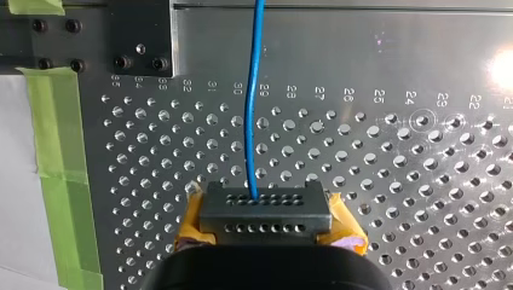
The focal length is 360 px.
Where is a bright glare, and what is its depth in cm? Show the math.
Pixel: (501, 69)
Endpoints: (501, 51), (501, 87)
Span in pixels = 87 - 51 = 36 px
Real span ≈ 2.2 cm
Distance = focal length · real span / span in pixels = 360 · 2.2 / 36 = 22.0 cm
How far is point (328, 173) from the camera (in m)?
0.273
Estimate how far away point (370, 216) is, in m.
0.276
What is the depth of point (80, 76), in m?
0.294
